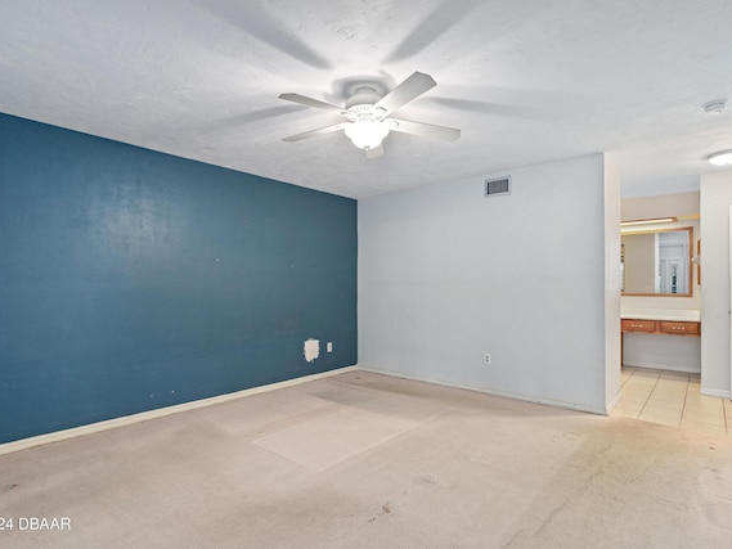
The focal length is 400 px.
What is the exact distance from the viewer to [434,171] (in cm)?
451

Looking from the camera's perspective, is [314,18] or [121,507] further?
[121,507]

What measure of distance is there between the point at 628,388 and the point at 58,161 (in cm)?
619

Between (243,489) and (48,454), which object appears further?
(48,454)

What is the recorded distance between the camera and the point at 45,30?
6.60 feet

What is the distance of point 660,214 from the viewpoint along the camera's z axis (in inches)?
218

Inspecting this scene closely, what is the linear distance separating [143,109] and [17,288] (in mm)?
1695

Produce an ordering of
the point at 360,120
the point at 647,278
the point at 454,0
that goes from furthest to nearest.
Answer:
the point at 647,278
the point at 360,120
the point at 454,0

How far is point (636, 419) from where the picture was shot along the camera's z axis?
3615 mm

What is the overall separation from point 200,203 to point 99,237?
99 cm

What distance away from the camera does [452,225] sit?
4937mm

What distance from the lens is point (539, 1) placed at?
5.69 ft

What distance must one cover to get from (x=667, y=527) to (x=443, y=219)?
3663 mm

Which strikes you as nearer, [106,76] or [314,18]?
[314,18]

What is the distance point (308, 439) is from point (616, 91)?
3.36 m

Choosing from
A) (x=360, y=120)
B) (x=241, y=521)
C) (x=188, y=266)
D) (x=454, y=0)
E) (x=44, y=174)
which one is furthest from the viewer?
(x=188, y=266)

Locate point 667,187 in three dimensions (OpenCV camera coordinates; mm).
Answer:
(3917, -1137, 5072)

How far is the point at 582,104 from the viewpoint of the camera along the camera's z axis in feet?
9.03

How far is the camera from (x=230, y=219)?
14.8 ft

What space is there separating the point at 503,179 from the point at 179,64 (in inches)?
134

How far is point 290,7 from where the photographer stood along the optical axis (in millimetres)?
1821

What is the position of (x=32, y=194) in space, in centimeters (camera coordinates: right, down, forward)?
(-262, -63, 324)

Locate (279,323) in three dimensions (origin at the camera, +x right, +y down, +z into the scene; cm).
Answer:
(-105, 60, 496)
